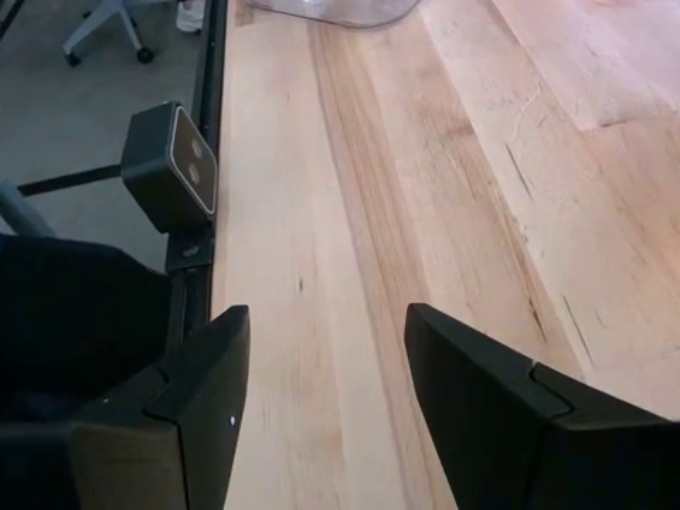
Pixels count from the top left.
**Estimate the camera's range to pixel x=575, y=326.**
Around 18.2 centimetres

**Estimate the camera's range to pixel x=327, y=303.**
Around 20.3 centimetres

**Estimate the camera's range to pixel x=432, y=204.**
Around 22.5 centimetres

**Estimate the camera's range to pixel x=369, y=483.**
Around 16.0 centimetres

